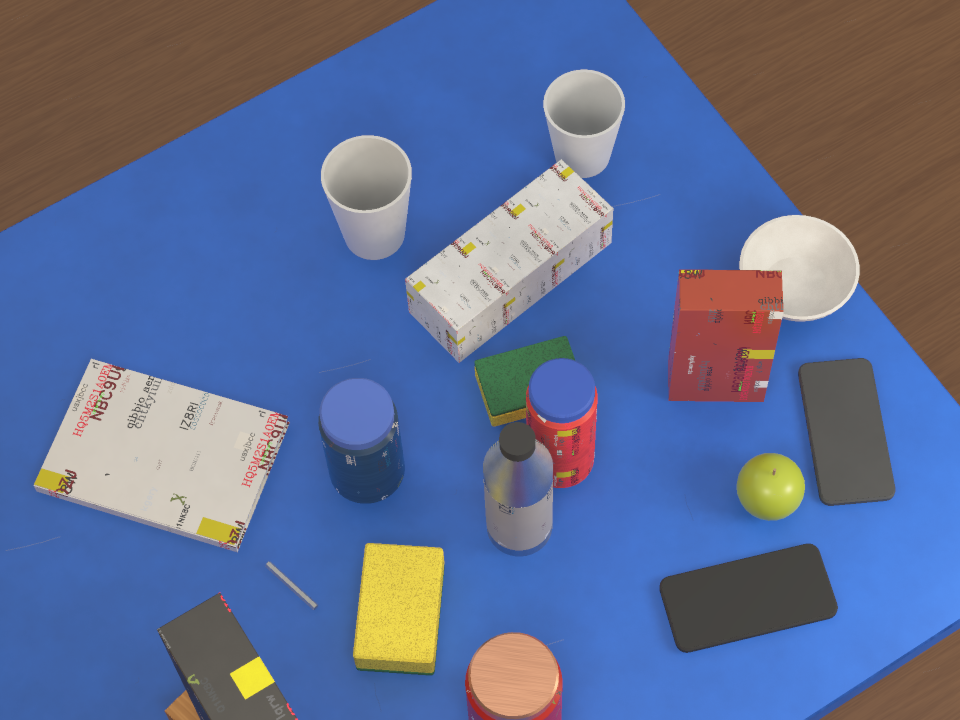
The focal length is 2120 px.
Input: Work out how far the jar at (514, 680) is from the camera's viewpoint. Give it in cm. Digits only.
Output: 172
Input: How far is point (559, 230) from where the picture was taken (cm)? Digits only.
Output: 197
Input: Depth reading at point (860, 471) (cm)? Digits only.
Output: 191
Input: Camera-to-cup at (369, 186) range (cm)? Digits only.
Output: 203
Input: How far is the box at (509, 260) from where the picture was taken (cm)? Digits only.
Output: 195
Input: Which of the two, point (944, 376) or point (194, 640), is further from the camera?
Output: point (944, 376)
